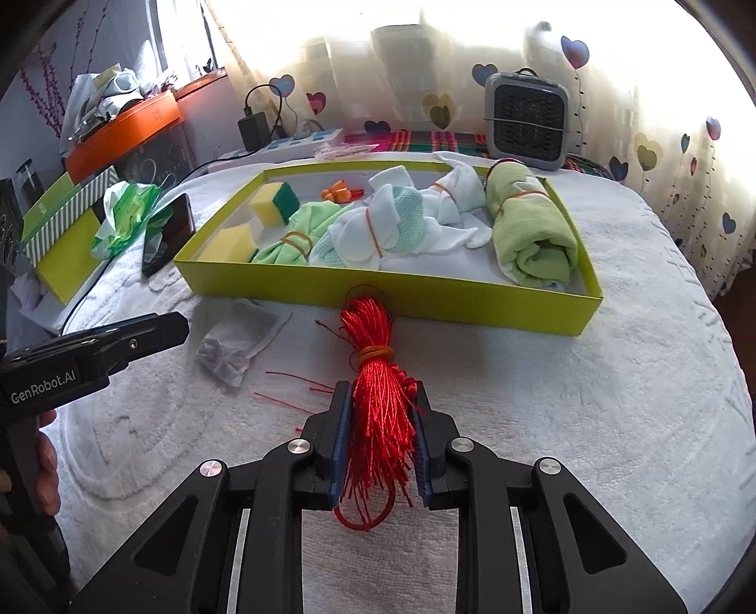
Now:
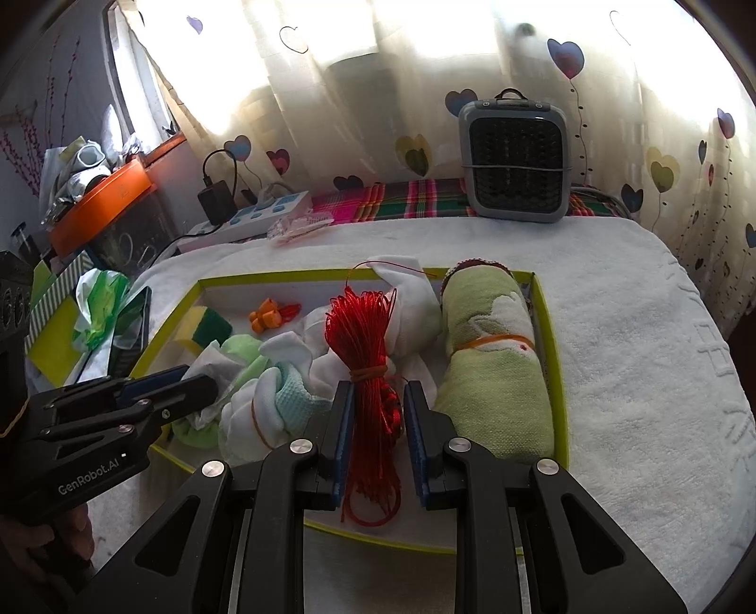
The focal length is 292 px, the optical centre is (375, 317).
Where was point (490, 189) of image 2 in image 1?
[506, 137]
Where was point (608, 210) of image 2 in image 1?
[598, 174]
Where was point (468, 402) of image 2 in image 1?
[523, 214]
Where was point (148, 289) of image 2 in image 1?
[186, 195]
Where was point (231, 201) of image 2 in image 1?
[268, 131]
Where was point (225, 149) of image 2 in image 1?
[270, 84]
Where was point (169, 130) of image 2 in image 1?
[206, 67]
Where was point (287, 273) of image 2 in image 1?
[359, 163]
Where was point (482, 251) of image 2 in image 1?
hidden
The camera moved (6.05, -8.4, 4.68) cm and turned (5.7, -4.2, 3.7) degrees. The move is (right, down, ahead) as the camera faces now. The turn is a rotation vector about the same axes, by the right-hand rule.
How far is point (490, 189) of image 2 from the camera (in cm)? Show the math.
Match in image 1: (506, 137)
Lens distortion: too large to triangulate
Estimated depth: about 26.0 cm
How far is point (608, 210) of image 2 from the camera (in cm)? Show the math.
Match in image 1: (598, 174)
Lens distortion: too large to triangulate
Estimated depth: about 27.7 cm
